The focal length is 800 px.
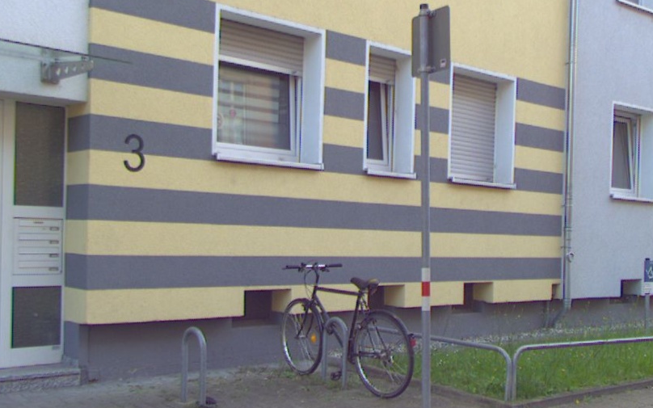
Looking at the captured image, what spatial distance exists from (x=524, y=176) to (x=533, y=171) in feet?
0.71

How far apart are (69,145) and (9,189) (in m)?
0.62

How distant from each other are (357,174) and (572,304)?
4540 millimetres

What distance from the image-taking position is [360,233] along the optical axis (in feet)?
27.9

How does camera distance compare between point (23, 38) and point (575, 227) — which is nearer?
point (23, 38)

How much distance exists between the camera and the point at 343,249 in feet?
27.4

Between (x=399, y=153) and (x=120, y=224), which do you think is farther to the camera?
(x=399, y=153)

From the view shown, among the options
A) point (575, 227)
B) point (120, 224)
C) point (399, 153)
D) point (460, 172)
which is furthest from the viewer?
point (575, 227)

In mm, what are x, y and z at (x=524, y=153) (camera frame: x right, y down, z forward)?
(2564, -617, 10354)

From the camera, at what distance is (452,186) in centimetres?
947

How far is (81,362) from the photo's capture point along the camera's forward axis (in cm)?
662

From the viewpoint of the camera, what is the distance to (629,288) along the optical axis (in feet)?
40.4

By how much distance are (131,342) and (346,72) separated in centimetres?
342

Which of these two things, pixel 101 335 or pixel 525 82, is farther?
pixel 525 82

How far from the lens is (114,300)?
6689 millimetres

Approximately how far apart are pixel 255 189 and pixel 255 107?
1011mm

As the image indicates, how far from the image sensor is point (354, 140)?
8.44 metres

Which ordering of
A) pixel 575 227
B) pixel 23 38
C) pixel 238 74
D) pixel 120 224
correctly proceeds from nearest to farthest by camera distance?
pixel 23 38 → pixel 120 224 → pixel 238 74 → pixel 575 227

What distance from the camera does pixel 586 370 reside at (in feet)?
24.2

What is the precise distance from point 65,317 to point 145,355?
74 cm

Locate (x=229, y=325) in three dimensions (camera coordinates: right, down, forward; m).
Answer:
(-0.93, 1.11, 7.62)

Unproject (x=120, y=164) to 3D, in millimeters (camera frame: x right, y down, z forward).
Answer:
(-1719, -316, 6757)

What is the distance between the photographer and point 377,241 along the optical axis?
8671 mm
